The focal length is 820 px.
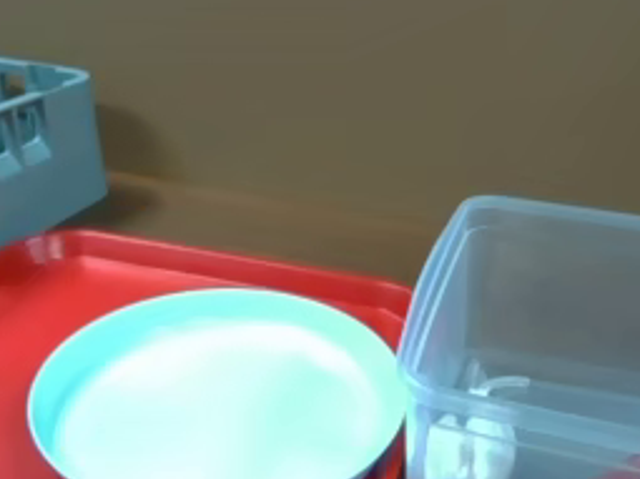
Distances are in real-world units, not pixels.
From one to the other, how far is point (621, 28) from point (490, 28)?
87mm

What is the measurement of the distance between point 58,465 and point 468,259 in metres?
0.210

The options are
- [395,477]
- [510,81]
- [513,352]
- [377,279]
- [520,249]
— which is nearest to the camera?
[395,477]

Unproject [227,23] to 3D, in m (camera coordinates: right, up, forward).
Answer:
(-0.072, 0.169, 0.632)

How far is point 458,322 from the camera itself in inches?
15.12

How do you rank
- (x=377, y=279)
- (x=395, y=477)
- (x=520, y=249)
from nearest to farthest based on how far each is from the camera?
(x=395, y=477) < (x=520, y=249) < (x=377, y=279)

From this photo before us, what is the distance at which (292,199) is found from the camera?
0.671m

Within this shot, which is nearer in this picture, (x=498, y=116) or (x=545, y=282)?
(x=545, y=282)

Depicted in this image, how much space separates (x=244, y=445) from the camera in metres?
0.393

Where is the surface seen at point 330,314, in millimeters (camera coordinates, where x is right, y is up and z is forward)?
(6, -42, 467)

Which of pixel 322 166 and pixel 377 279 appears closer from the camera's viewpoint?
pixel 377 279

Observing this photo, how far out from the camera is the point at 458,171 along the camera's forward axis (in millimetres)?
615

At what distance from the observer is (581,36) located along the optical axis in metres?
0.546

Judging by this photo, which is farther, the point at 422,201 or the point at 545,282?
the point at 422,201

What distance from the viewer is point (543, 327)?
0.436 meters

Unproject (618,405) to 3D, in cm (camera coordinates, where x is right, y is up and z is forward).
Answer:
(15.9, -8.7, 42.9)

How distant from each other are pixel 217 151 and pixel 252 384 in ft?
0.956

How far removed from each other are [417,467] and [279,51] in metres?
0.397

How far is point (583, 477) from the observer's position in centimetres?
28.8

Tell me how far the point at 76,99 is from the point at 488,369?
14.71 inches

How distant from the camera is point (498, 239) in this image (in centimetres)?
41.3

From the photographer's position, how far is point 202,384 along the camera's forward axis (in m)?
0.435

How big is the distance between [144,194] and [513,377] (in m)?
0.360
